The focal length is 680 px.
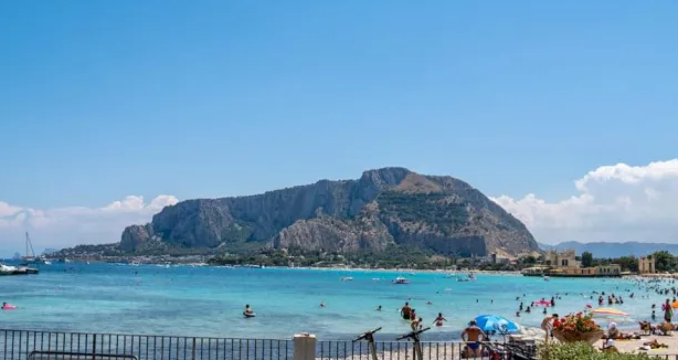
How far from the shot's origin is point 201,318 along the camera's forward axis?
4704 centimetres

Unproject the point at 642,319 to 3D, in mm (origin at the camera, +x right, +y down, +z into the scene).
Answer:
(21340, 9864, 48354)

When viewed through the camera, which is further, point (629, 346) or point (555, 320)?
point (629, 346)

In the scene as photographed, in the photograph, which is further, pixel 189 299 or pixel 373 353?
pixel 189 299

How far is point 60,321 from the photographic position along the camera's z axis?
42.3 m

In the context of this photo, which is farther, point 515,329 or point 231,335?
point 231,335

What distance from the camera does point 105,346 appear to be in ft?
88.0

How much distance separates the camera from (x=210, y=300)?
6852cm

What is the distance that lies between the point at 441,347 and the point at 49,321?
25963mm

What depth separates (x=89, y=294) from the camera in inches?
3014

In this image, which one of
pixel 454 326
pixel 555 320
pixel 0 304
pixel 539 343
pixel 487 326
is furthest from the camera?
pixel 0 304

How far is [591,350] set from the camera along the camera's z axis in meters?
7.75

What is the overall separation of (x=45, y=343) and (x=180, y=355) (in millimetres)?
6776

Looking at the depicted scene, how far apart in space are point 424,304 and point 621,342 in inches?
1612

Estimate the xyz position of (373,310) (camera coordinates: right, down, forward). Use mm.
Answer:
(2961, 11193, 57948)

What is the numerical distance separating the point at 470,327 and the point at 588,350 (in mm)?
14542

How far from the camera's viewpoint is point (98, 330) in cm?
3800

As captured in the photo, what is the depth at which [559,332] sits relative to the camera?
11.0m

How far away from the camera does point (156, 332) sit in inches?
1425

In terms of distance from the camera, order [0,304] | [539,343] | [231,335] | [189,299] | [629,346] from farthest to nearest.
[189,299], [0,304], [231,335], [629,346], [539,343]

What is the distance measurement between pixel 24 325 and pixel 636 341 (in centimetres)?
3319

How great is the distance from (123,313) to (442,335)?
26.6 m

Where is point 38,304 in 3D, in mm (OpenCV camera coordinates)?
(-25956, 10727, 57701)
